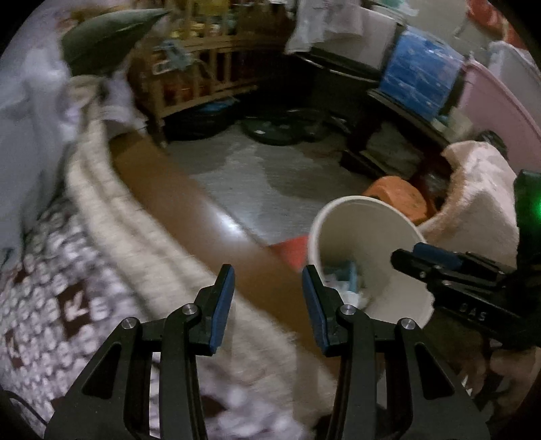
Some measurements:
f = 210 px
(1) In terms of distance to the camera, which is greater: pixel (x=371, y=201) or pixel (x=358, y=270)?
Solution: Pixel (x=358, y=270)
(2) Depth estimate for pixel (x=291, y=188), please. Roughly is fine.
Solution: 0.87 m
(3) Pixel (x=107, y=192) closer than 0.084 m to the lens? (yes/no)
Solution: No
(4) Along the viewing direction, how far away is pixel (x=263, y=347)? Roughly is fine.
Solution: 0.12 m
